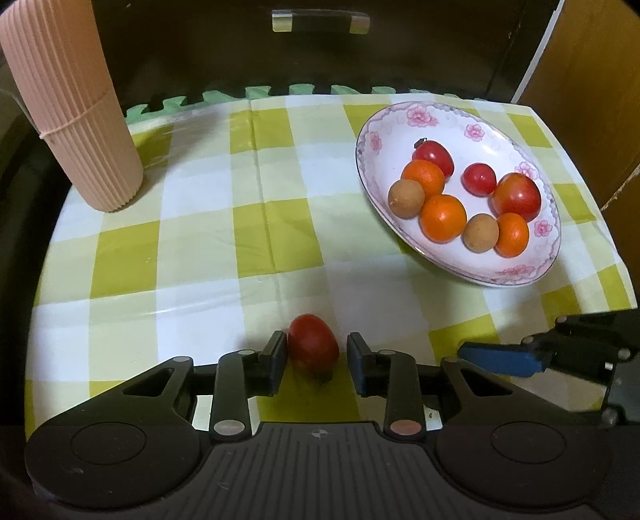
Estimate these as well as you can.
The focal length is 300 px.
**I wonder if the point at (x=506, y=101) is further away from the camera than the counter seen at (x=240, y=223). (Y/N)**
Y

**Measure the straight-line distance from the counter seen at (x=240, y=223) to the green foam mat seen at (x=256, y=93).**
16.4 centimetres

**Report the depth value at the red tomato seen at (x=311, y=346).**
14.4 centimetres

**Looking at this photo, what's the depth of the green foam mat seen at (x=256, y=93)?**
26.6 centimetres

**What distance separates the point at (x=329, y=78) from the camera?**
27.6 centimetres

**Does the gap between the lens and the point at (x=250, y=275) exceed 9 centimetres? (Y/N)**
Y

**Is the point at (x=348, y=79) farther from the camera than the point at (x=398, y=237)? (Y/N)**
Y

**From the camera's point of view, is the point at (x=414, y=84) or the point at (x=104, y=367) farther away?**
The point at (x=414, y=84)

